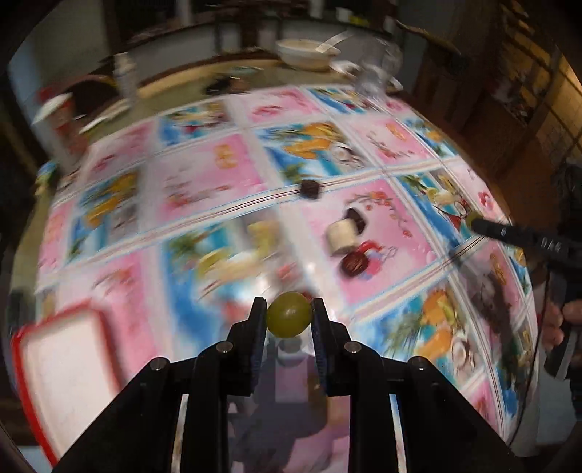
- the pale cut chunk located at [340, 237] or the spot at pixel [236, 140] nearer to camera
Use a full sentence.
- When the pale cut chunk located at [340, 237] and the spot at pixel [236, 140] are compared by distance to the camera, the closer is the pale cut chunk located at [340, 237].
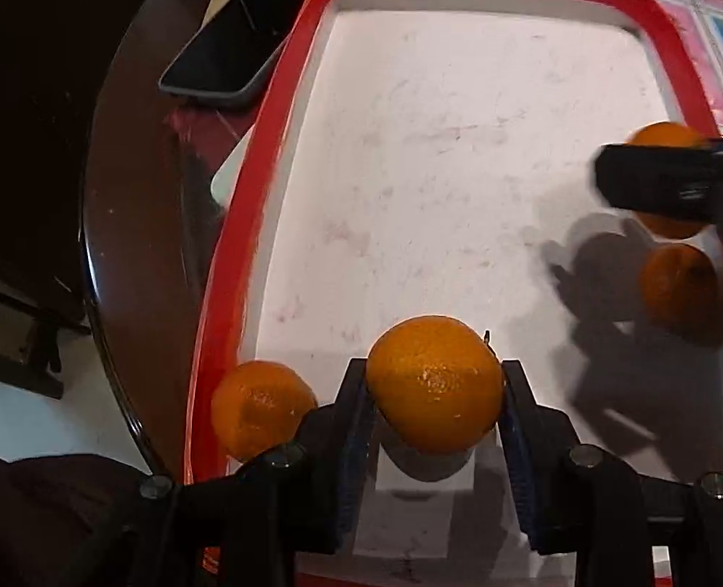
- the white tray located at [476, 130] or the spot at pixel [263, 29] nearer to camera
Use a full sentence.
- When the white tray located at [476, 130] and the spot at pixel [263, 29] are compared by distance to the camera, the closer is the white tray located at [476, 130].
